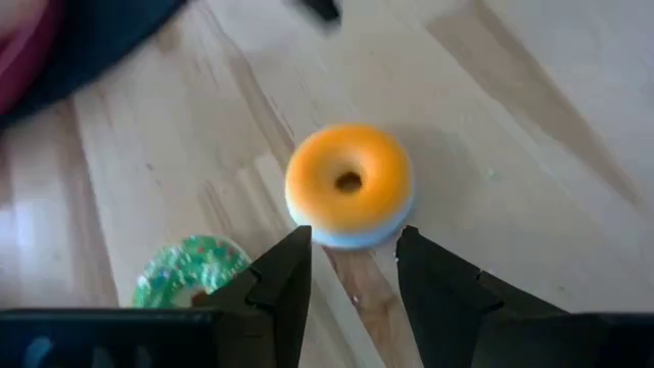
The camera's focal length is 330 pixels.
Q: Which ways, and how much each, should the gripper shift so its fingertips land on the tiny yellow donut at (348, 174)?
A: 0.3 centimeters left, 1.6 centimeters up and 2.5 centimeters forward to reach the tiny yellow donut at (348, 174).
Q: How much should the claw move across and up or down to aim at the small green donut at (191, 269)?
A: Jog 6.0 centimeters left and 1.3 centimeters down.
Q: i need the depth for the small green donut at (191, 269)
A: 11.9 centimeters.
